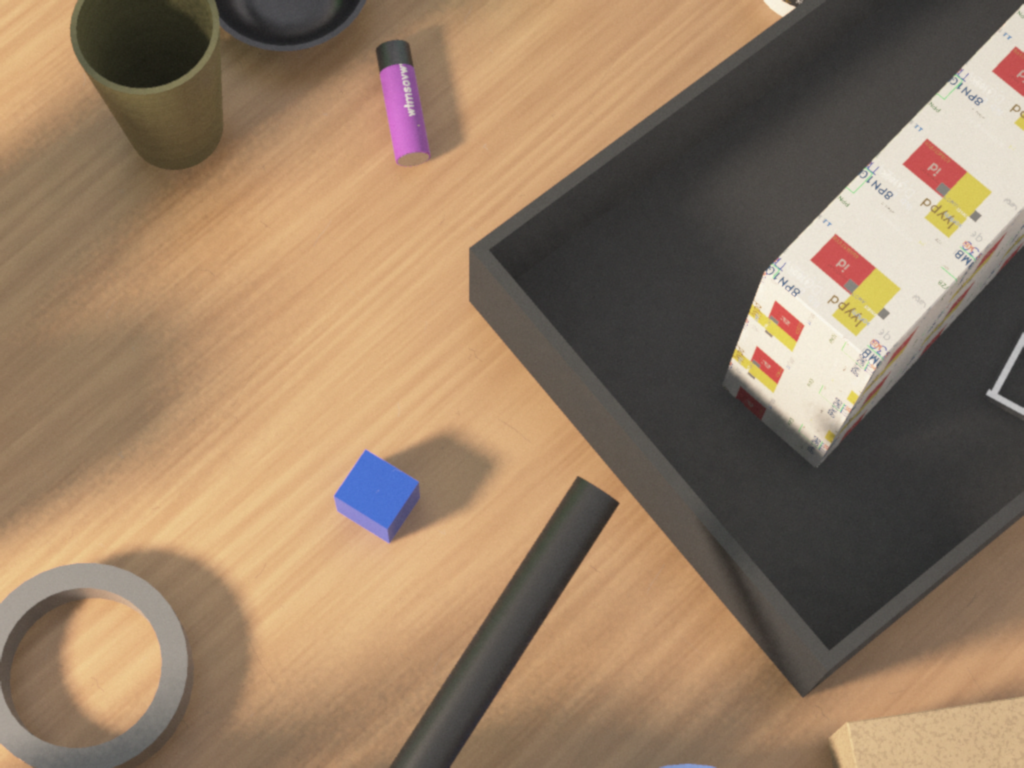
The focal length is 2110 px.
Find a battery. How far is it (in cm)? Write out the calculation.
Location: (402, 103)
Edges: (391, 40), (414, 165)
Apparent size = √((414 − 391)² + (165 − 40)²) = 127 px
Real size ≈ 6.8 cm
Depth = focal length × real size ÷ apparent size = 2110 × 6.8 ÷ 127 = 113.0 cm
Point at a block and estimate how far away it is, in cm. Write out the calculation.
Location: (377, 496)
Edges: (346, 477), (407, 515)
Apparent size = √((407 − 346)² + (515 − 477)²) = 72 px
Real size ≈ 3.5 cm
Depth = focal length × real size ÷ apparent size = 2110 × 3.5 ÷ 72 = 102.6 cm
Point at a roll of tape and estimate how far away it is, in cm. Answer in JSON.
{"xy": [171, 680], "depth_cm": 99.4}
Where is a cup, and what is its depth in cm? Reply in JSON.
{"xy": [152, 60], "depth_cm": 108.3}
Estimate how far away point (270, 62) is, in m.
1.119
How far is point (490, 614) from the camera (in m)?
0.902
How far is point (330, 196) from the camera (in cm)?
109.6
